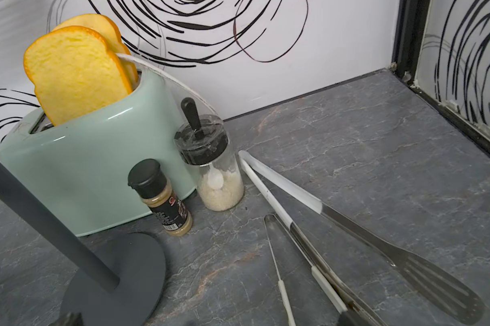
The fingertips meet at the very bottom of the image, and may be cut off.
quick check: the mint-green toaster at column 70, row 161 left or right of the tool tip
Left.
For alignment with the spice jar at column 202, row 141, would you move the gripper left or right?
Left.
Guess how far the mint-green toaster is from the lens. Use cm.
32.1 centimeters.
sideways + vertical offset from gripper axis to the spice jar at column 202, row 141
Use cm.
1.0 centimeters to the left, then 2.0 centimeters down.
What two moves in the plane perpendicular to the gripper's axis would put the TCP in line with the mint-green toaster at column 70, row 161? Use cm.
16.7 centimeters to the left, then 4.5 centimeters down.
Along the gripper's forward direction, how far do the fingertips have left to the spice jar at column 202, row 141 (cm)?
22.5 centimeters.
